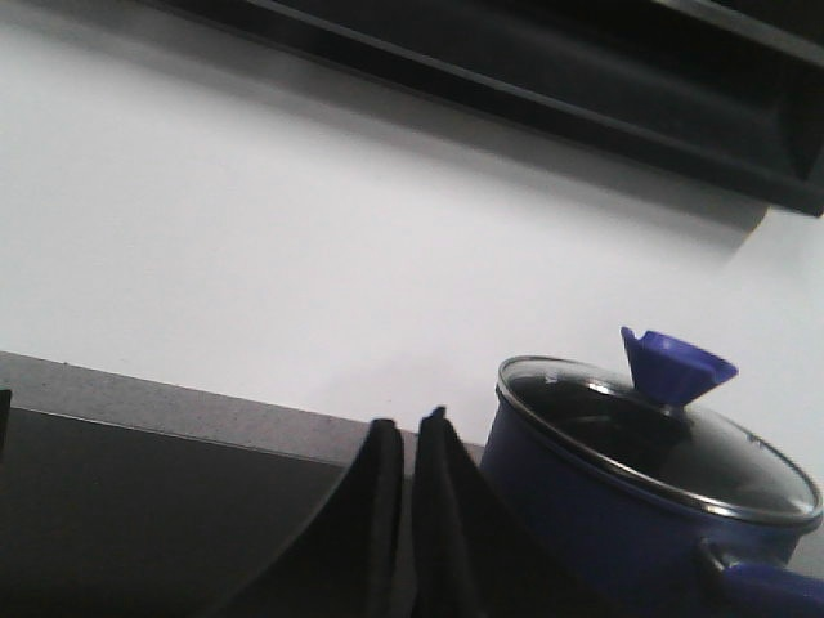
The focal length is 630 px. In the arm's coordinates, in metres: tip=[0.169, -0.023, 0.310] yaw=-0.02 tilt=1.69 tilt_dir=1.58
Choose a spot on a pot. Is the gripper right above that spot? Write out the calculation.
Pot: pixel (618, 515)
Going straight down, the gripper lands: below the image
Offset right in the image ≈ 0.118 m
Offset up in the image ≈ 0.139 m
Image right, in the arm's axes = (cos(yaw), sin(yaw)) = (cos(-0.02), sin(-0.02)) = (1.000, -0.020)
Image up, in the arm's axes = (-sin(yaw), cos(yaw)) = (0.020, 1.000)
Move = offset right · image right + offset up · image up = 0.118 · (1.000, -0.020) + 0.139 · (0.020, 1.000) = (0.121, 0.137) m
Goal = tip + move = (0.169, -0.023) + (0.121, 0.137) = (0.290, 0.114) m
Distance to move = √(0.121² + 0.137²) = 0.183 m
Lined up (within 0.02 m)? 0.183 ≥ 0.02, so no
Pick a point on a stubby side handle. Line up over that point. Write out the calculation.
Stubby side handle: pixel (766, 594)
Going straight down, the gripper lands: below the image
Offset right in the image ≈ 0.165 m
Offset up in the image ≈ 0.103 m
Image right, in the arm's axes = (cos(yaw), sin(yaw)) = (cos(-0.02), sin(-0.02)) = (1.000, -0.020)
Image up, in the arm's axes = (-sin(yaw), cos(yaw)) = (0.020, 1.000)
Move = offset right · image right + offset up · image up = 0.165 · (1.000, -0.020) + 0.103 · (0.020, 1.000) = (0.167, 0.100) m
Goal = tip + move = (0.169, -0.023) + (0.167, 0.100) = (0.336, 0.077) m
Distance to move = √(0.167² + 0.100²) = 0.195 m
Lined up already (within 0.02 m)? 0.195 ≥ 0.02, so no
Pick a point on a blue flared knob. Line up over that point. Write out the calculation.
Blue flared knob: pixel (677, 367)
Going straight down, the gripper lands: below the image
Offset right in the image ≈ 0.146 m
Offset up in the image ≈ 0.192 m
Image right, in the arm's axes = (cos(yaw), sin(yaw)) = (cos(-0.02), sin(-0.02)) = (1.000, -0.020)
Image up, in the arm's axes = (-sin(yaw), cos(yaw)) = (0.020, 1.000)
Move = offset right · image right + offset up · image up = 0.146 · (1.000, -0.020) + 0.192 · (0.020, 1.000) = (0.150, 0.189) m
Goal = tip + move = (0.169, -0.023) + (0.150, 0.189) = (0.319, 0.166) m
Distance to move = √(0.150² + 0.189²) = 0.241 m
Lined up already (within 0.02 m)? 0.241 ≥ 0.02, so no
